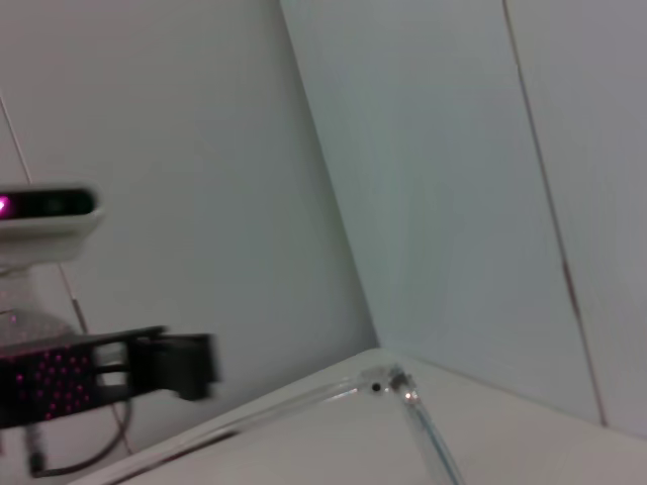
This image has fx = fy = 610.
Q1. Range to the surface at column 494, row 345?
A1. 23.9 in, roughly.

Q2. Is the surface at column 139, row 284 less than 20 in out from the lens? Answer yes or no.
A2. no

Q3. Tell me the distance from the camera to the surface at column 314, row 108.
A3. It's roughly 28.8 in from the lens.

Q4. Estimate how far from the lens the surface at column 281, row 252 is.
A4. 29.7 in from the camera.

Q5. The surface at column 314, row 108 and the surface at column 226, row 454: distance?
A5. Roughly 15.8 in in a straight line.

